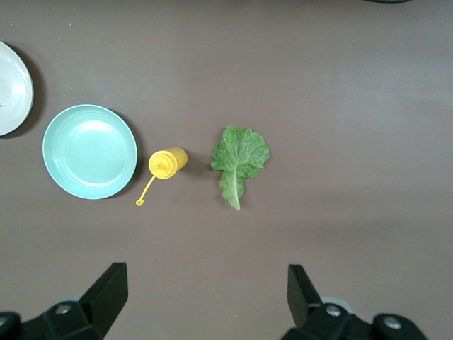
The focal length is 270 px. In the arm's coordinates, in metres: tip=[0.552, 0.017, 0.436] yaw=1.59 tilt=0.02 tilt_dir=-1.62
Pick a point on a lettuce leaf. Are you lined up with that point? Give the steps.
Lettuce leaf: at (240, 159)
Going straight down, the gripper lands at: (224, 176)
Offset right in the image ≈ 0.035 m
Offset up in the image ≈ 0.035 m
Image right, in the arm's axes = (cos(yaw), sin(yaw)) = (cos(1.59), sin(1.59)) = (-0.019, 1.000)
Image up, in the arm's axes = (-sin(yaw), cos(yaw)) = (-1.000, -0.019)
Move = offset right × image right + offset up × image up = 0.035 × (-0.019, 1.000) + 0.035 × (-1.000, -0.019) = (-0.036, 0.034) m
Goal = tip + move = (0.552, 0.017) + (-0.036, 0.034) = (0.516, 0.051) m
Length of the move = √((-0.036)² + 0.034²) = 0.050 m
Lined up (within 0.02 m)? 0.050 ≥ 0.02, so no
